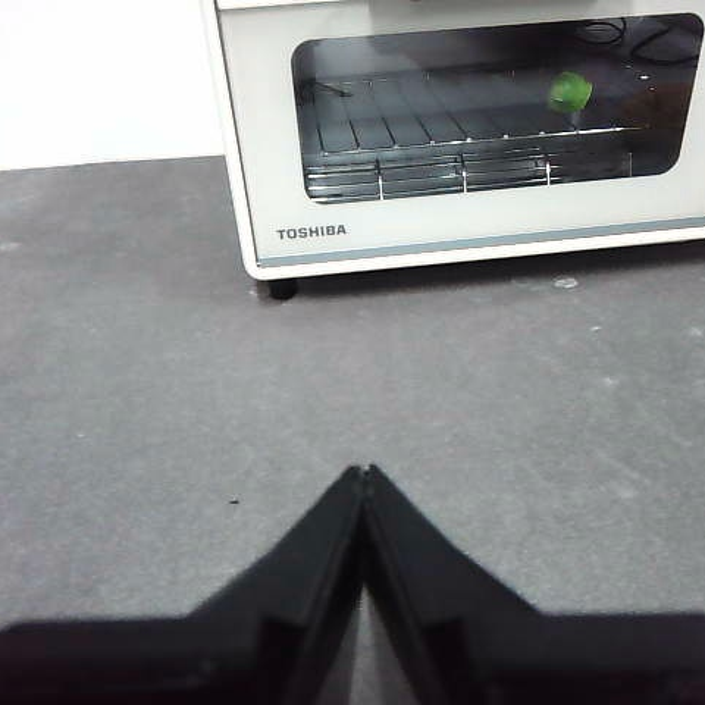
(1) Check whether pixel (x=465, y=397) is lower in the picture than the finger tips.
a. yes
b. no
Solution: b. no
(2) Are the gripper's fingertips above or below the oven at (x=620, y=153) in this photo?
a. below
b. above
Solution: a. below
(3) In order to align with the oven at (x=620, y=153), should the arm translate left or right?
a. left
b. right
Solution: b. right
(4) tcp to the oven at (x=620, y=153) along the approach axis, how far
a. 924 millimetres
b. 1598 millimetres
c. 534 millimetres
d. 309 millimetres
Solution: d. 309 millimetres
